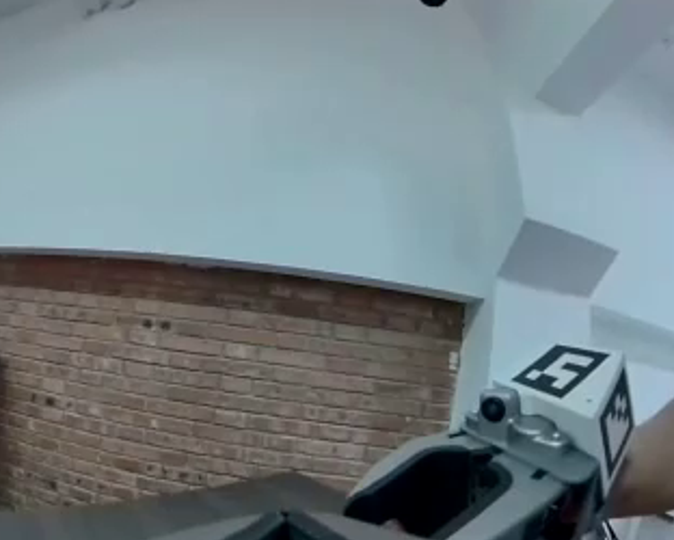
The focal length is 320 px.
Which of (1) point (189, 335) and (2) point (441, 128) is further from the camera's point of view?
(2) point (441, 128)

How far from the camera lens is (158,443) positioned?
897mm

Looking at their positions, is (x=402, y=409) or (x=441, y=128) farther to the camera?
(x=441, y=128)

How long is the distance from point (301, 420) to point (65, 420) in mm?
903

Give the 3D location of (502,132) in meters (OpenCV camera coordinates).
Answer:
(0.545, -0.465, 1.064)

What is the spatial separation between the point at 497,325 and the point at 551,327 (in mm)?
214

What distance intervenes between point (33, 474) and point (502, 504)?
1559mm

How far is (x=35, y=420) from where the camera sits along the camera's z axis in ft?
2.74

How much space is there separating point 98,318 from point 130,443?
1.580 feet

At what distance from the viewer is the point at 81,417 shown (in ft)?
2.87

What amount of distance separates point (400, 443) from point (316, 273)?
64.7 centimetres

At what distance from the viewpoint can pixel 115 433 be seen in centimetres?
88.1

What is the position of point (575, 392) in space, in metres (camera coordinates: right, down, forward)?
(0.153, 0.067, 0.178)

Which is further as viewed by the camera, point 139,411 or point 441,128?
point 441,128

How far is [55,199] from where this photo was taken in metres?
0.96

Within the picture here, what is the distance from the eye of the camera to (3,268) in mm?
980

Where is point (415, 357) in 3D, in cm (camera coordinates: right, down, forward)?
(28.0, 29.4, 110.8)

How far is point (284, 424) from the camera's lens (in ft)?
3.23

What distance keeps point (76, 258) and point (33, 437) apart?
749mm

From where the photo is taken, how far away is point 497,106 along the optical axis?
42.61 inches

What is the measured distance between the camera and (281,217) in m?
1.04
